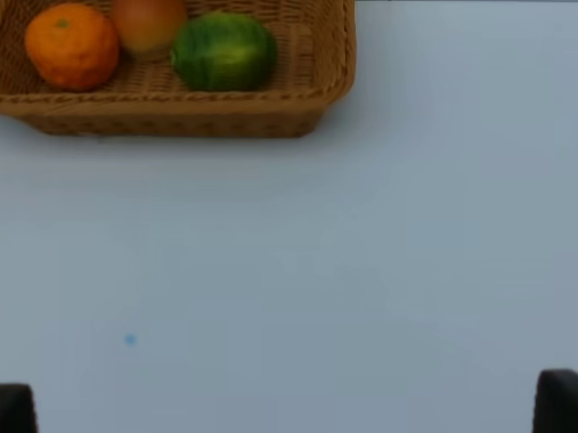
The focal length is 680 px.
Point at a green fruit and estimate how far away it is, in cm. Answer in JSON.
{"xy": [222, 50], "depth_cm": 52.7}
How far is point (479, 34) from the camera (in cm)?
62.0
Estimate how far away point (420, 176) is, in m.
0.524
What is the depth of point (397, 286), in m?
0.465
